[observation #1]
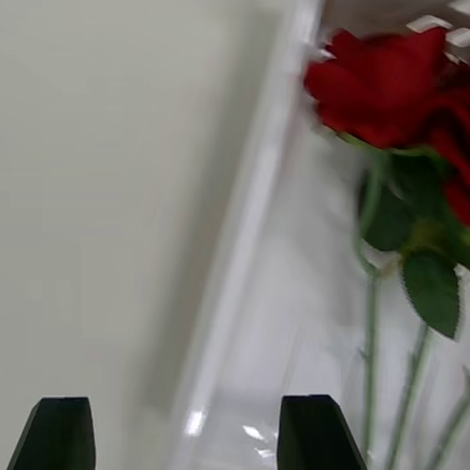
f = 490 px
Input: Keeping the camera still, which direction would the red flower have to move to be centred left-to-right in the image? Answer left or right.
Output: Left
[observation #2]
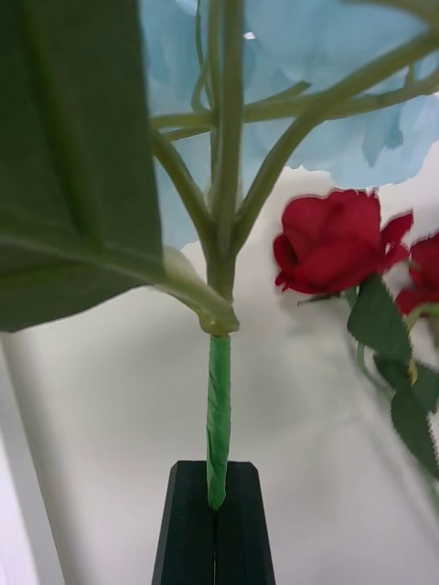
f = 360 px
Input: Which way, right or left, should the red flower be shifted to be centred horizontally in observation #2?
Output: Left
